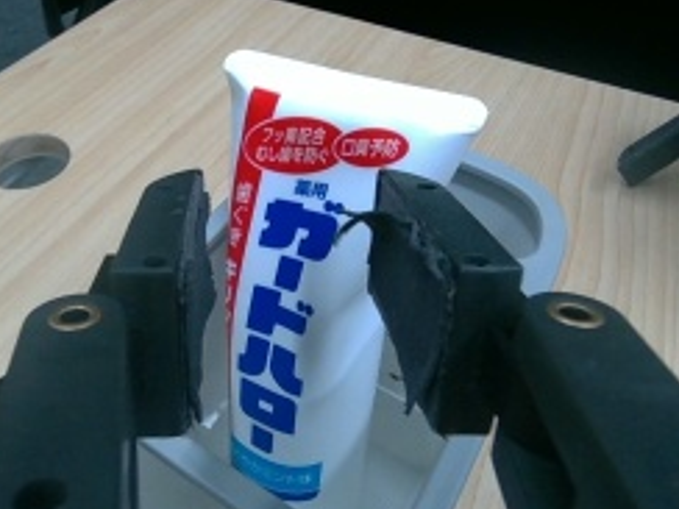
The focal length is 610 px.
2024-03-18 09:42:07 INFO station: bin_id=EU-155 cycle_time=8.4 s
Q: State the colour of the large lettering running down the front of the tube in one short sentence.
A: The large lettering is blue.
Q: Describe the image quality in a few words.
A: Low resolution and slightly soft.
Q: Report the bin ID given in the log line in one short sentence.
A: The bin ID is EU-155.
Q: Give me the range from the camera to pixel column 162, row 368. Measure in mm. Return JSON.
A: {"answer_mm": 80}
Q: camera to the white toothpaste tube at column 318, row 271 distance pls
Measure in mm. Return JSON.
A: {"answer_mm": 134}
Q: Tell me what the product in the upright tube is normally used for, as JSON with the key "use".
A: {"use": "cleaning teeth"}
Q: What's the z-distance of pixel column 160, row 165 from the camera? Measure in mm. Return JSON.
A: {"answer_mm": 328}
